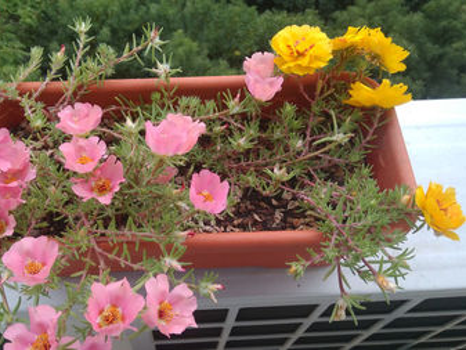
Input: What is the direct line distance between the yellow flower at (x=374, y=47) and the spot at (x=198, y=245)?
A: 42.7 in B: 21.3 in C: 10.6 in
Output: C
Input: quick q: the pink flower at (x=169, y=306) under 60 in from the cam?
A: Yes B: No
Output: A
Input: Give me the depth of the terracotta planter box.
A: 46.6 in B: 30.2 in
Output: B
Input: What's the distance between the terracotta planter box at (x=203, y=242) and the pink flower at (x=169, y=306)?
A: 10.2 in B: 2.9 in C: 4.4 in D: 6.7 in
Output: C
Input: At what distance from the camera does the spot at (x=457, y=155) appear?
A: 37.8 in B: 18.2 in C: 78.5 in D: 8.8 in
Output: A
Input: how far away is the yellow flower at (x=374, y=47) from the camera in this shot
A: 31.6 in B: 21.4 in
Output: A
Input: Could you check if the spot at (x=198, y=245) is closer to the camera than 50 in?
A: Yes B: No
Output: A
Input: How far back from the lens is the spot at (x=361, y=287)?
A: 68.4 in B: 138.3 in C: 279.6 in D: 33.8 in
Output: D
